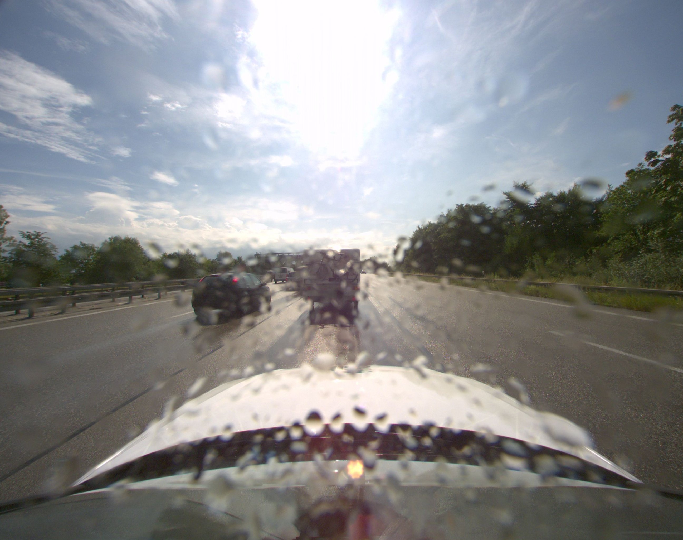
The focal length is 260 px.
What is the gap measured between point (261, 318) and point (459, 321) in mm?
6018

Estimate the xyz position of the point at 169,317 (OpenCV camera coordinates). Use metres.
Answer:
(-6.05, 1.64, 8.72)

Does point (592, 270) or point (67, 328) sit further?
point (592, 270)

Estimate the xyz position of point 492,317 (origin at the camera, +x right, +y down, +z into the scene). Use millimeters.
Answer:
(4527, 1498, 7926)

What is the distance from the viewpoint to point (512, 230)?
82.1ft

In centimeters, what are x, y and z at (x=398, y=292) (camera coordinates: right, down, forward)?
(343, 156, 1699)

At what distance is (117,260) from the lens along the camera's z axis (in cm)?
3937

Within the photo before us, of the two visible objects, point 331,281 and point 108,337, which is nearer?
point 108,337

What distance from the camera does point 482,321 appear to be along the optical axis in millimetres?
7188

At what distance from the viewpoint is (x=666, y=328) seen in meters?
6.16

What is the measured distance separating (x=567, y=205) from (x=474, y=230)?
7951mm

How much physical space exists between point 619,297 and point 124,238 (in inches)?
2523

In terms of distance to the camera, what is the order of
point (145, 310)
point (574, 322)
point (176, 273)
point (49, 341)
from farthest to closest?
point (176, 273), point (145, 310), point (574, 322), point (49, 341)

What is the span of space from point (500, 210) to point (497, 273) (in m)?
8.51

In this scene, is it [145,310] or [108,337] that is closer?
[108,337]

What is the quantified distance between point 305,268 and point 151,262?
66334mm

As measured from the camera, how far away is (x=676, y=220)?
37.9 ft

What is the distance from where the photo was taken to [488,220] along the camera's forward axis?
2780cm

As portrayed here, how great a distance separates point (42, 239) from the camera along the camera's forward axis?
39.0 metres

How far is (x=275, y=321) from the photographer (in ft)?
25.4

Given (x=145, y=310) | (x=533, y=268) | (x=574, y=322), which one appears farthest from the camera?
(x=533, y=268)

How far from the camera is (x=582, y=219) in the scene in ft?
74.6

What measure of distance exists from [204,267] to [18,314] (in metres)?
63.9
